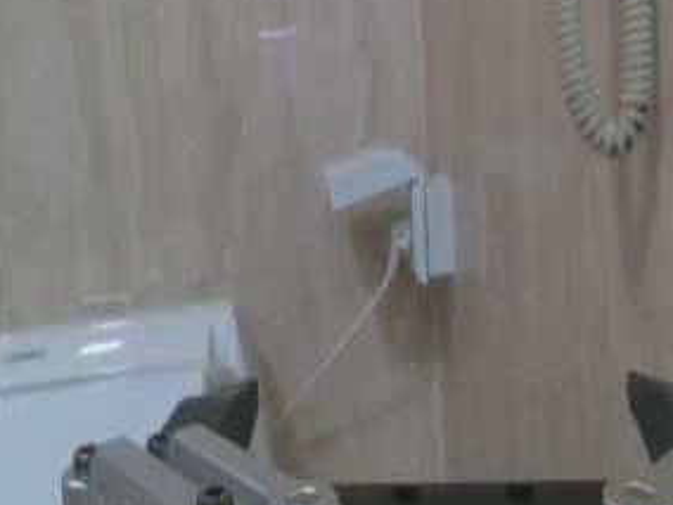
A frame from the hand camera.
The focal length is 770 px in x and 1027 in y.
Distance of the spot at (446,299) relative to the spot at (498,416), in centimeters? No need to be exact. 20
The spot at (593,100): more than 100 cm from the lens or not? No.
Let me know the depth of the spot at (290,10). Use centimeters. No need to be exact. 102
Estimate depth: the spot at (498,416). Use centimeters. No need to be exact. 78
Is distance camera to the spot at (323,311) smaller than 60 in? Yes.
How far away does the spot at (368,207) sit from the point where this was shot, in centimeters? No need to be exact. 104
